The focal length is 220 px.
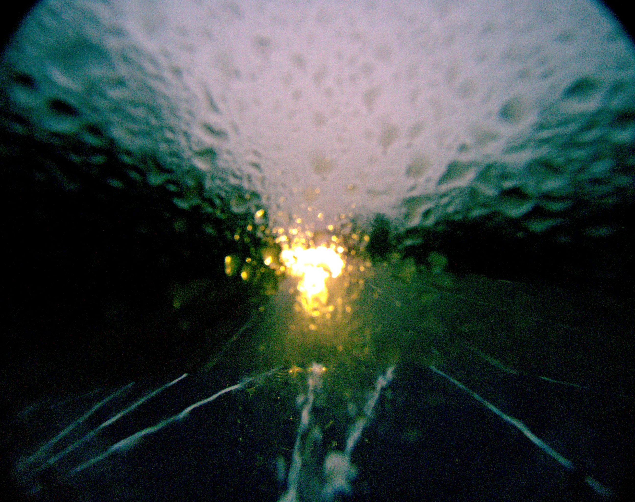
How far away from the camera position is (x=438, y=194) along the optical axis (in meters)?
39.4

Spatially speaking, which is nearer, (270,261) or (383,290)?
(383,290)

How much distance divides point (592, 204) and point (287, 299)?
56.1 ft

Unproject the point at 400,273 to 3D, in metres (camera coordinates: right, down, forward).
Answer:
(5.27, 1.28, 14.41)

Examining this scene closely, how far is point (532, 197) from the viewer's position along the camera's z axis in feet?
48.8

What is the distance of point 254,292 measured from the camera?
31.0 ft

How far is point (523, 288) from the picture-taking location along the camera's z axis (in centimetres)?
833

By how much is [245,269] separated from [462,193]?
34.5m

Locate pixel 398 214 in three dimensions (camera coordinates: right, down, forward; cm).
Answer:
(1768, -865, 4952)

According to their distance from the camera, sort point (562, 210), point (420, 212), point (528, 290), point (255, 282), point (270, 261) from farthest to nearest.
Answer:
1. point (420, 212)
2. point (270, 261)
3. point (562, 210)
4. point (255, 282)
5. point (528, 290)

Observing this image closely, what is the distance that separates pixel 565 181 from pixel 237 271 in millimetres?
23744

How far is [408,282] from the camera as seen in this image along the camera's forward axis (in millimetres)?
10467

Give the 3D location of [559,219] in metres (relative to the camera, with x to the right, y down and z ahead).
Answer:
(16.16, -2.27, 14.95)

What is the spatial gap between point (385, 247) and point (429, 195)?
1276cm

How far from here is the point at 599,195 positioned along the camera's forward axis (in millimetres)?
11985

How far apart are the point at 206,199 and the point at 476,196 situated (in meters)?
38.4

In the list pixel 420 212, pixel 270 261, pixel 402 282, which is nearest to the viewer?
pixel 402 282

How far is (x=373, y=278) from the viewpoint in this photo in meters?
12.4

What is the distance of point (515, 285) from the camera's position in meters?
8.78

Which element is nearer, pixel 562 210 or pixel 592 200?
pixel 592 200

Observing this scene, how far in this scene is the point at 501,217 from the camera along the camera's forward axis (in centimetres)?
1812

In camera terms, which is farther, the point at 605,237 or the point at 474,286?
the point at 605,237

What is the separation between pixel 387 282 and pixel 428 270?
19.8ft
